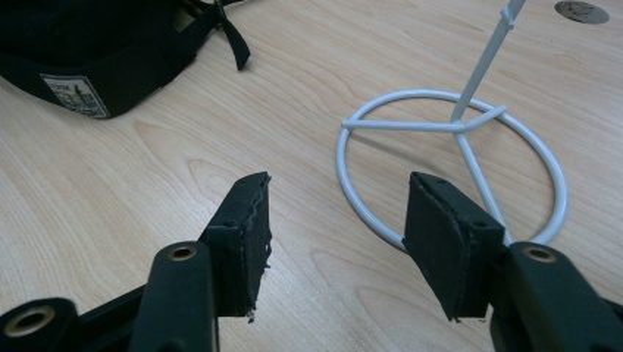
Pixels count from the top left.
measured depth of the cap near (90, 50) (cm) = 20.5
larger camera distance the surface at (413, 324) or the surface at (325, 247) = surface at (325, 247)
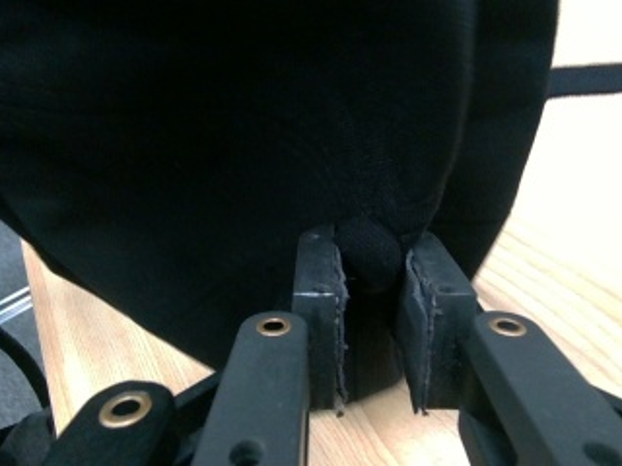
measured depth of the surface at (576, 136) (cm) = 28.5
larger camera distance the surface at (494, 263) or the surface at (245, 148) = surface at (494, 263)
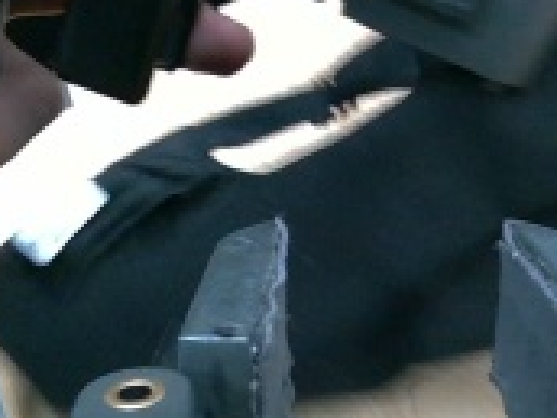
measured depth of the surface at (215, 361) (cm) = 7.2
larger camera distance the surface at (166, 231) or the surface at (4, 108) = surface at (166, 231)
